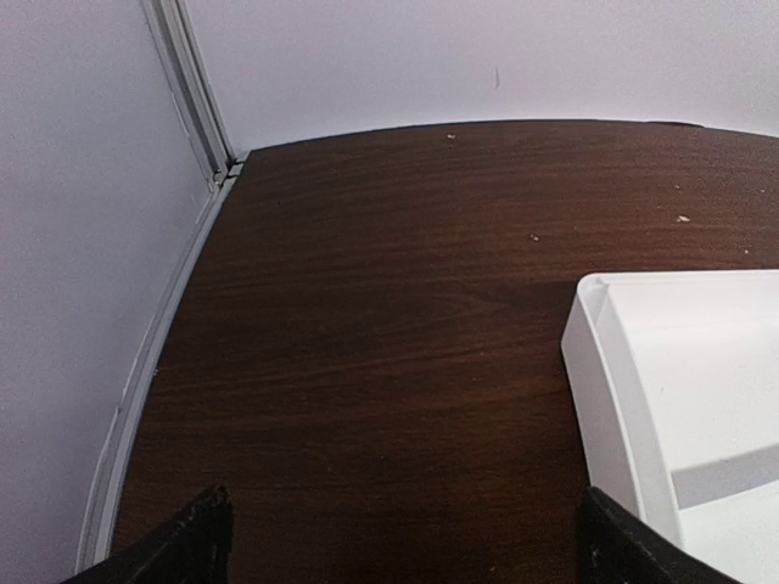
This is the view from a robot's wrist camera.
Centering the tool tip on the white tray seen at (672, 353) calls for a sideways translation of 13.7 centimetres to the right.
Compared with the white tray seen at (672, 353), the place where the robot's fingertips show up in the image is lower.
